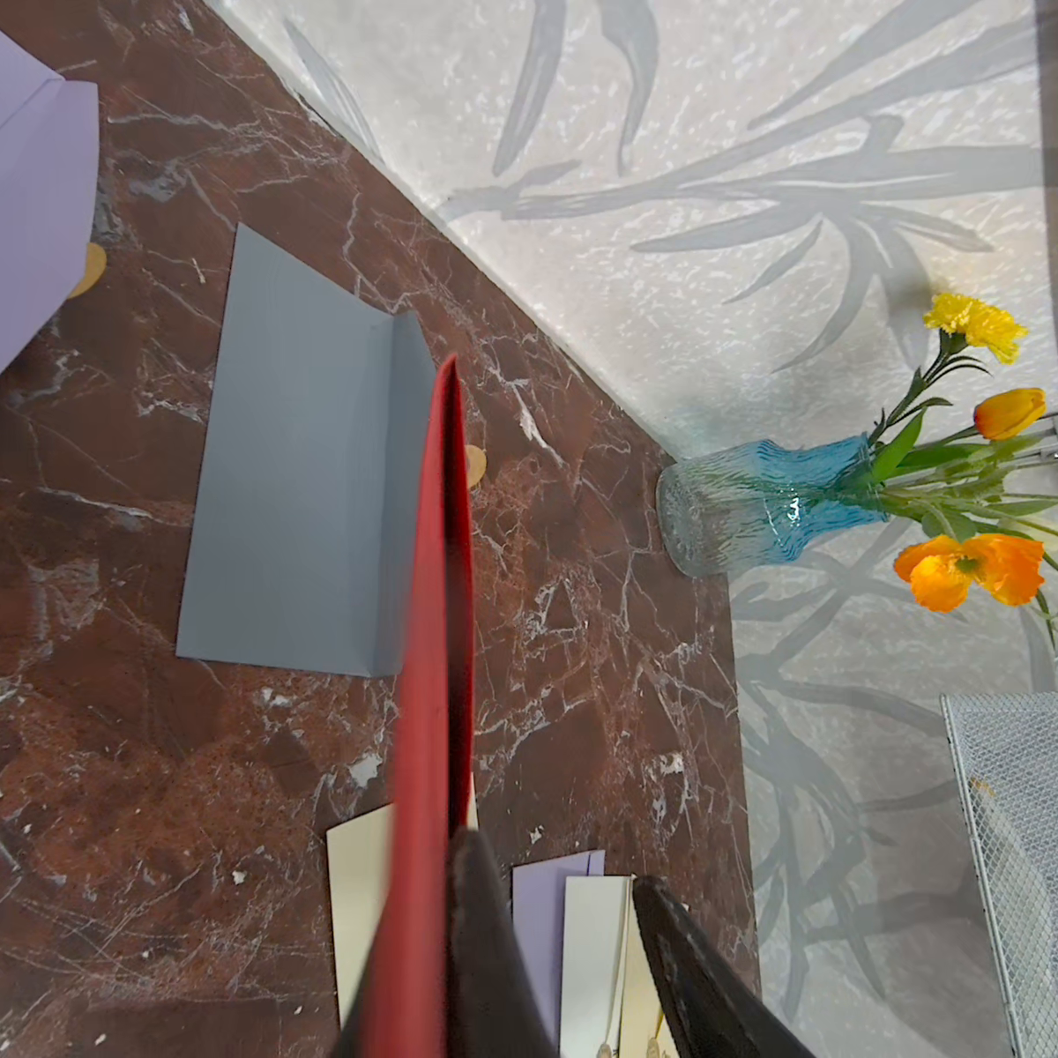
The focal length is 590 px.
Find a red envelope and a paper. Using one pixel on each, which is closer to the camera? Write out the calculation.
Red envelope: pixel (406, 1004), depth ~ 6.2 cm
Paper: pixel (323, 368), depth ~ 35.0 cm
Compare the depths: 6.2 < 35.0
Answer: red envelope
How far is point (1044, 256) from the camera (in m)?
0.492
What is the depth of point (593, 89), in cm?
40.6
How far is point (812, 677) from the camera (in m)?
0.757
